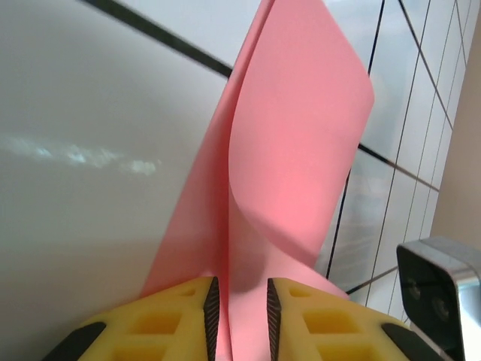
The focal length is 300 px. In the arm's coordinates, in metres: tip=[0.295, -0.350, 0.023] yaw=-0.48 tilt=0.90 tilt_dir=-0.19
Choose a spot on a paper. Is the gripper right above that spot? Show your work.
Paper: pixel (301, 112)
Going straight down, the gripper lands at: (214, 276)
Error right in the image ~ 0.051 m
Error up in the image ~ 0.054 m
Image right, in the arm's axes = (cos(yaw), sin(yaw)) = (cos(-0.48), sin(-0.48)) = (0.887, -0.462)
Image up, in the arm's axes = (-sin(yaw), cos(yaw)) = (0.462, 0.887)
Move = error right * image right + error up * image up = 0.051 * (0.887, -0.462) + 0.054 * (0.462, 0.887) = (0.070, 0.024) m
Target = tip + move = (0.295, -0.350) + (0.070, 0.024) = (0.365, -0.326) m
Distance to move = sqrt(0.070**2 + 0.024**2) = 0.074 m
Lined up (within 0.02 m)? 0.074 >= 0.02, so no
